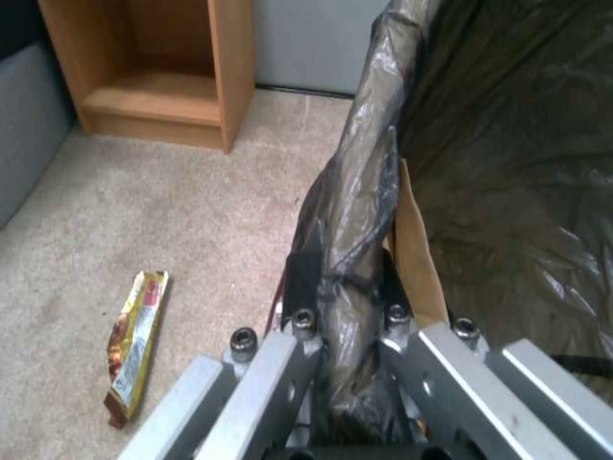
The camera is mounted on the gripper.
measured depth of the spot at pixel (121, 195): 688 mm
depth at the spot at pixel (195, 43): 976 mm
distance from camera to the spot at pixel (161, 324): 520 mm
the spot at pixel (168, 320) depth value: 524 mm
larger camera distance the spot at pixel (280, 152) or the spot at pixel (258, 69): The spot at pixel (258, 69)
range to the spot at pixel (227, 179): 757 mm
